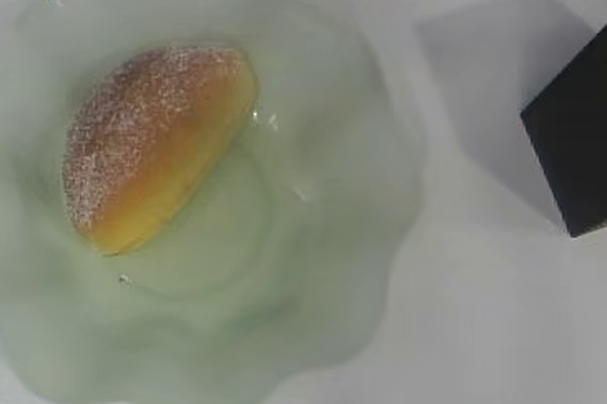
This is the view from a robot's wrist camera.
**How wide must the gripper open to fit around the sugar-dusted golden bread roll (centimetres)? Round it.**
~6 centimetres

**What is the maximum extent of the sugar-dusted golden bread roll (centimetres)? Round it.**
~11 centimetres

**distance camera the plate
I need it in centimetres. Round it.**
~41 centimetres

